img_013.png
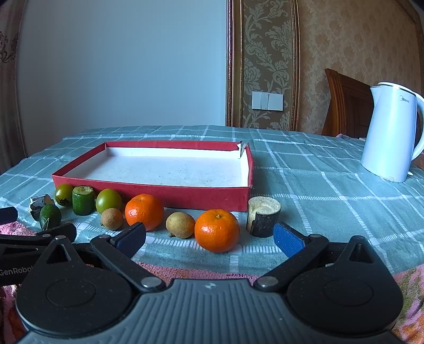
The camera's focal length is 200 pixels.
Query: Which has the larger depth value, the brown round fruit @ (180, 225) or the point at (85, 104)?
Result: point at (85, 104)
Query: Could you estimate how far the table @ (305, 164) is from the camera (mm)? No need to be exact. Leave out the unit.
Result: 386
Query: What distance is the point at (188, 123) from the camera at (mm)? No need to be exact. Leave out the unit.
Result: 938
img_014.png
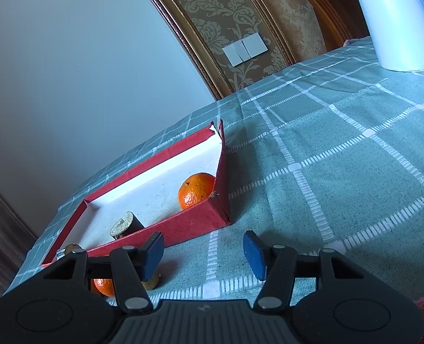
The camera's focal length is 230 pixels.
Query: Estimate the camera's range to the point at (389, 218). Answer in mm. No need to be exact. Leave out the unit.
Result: 111
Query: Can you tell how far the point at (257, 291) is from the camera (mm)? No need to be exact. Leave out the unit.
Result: 126
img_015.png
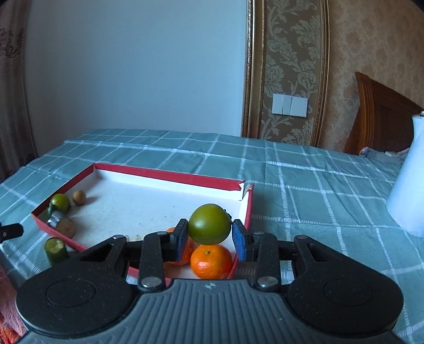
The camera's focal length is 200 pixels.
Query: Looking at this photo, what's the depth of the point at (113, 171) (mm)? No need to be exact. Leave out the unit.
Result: 358
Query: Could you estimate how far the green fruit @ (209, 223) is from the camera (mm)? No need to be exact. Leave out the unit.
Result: 125
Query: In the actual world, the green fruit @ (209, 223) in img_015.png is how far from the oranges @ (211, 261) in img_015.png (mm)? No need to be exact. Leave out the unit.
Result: 76
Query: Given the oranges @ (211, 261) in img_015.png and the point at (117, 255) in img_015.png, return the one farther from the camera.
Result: oranges @ (211, 261) in img_015.png
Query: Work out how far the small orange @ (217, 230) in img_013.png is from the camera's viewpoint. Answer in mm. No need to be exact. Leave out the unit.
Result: 165
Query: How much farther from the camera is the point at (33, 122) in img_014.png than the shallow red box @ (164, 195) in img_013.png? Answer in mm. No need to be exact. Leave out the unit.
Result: 565
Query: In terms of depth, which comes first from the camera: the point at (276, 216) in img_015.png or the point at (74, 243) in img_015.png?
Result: point at (74, 243) in img_015.png
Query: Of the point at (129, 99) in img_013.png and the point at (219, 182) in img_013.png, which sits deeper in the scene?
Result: point at (129, 99) in img_013.png
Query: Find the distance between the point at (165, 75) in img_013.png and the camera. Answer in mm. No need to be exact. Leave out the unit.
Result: 831
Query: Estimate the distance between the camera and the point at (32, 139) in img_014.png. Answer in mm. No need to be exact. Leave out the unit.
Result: 818
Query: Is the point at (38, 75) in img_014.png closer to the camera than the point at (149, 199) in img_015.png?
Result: no
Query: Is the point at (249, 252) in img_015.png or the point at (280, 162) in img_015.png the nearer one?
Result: point at (249, 252) in img_015.png
